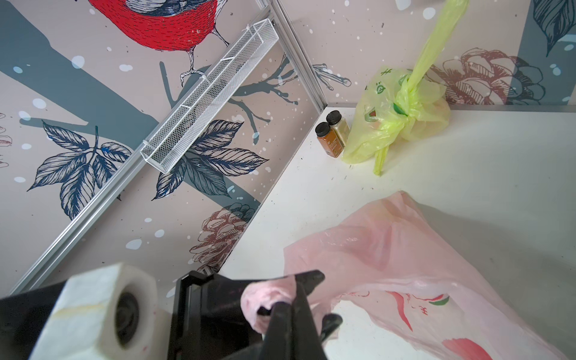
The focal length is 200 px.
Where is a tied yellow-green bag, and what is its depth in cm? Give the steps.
Location: (403, 105)
Endpoints: (394, 69), (448, 121)
Apparent span = √((448 - 394)² + (121 - 69)²) = 75 px
Real span ≈ 14.3 cm
Depth = focal length × real span / apparent span = 200 × 14.3 / 75 = 38.1 cm
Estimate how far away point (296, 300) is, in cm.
8.0
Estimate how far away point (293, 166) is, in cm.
72.6
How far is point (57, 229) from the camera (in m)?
0.448
